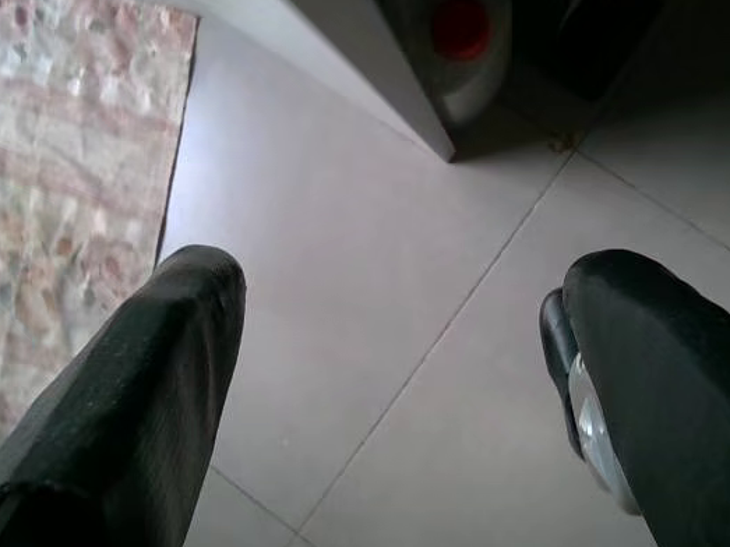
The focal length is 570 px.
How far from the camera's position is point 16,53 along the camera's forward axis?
2.461 feet

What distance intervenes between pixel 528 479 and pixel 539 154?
1.229 feet

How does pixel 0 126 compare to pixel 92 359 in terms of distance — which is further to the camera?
pixel 0 126

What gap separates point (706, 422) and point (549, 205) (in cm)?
58.3

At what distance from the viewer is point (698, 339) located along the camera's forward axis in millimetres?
67

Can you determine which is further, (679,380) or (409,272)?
(409,272)

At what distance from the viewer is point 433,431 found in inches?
26.94

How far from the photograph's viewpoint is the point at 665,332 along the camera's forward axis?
0.231 feet

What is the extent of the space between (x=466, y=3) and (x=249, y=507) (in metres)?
0.66

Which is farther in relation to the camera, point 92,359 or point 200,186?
point 200,186

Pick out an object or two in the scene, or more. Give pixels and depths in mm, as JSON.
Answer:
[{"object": "patterned rug", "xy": [46, 184], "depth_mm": 755}]

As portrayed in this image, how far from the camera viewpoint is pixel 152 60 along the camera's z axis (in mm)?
703

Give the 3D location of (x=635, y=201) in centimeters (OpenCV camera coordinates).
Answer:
(29.1, -7.7, 59.7)

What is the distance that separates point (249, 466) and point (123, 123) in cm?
47.3

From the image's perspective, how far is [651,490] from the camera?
79 mm

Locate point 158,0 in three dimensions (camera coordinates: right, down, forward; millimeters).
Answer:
(-258, -342, 694)

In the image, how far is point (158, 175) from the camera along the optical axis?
2.345 ft

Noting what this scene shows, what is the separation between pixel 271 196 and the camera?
68.3 cm
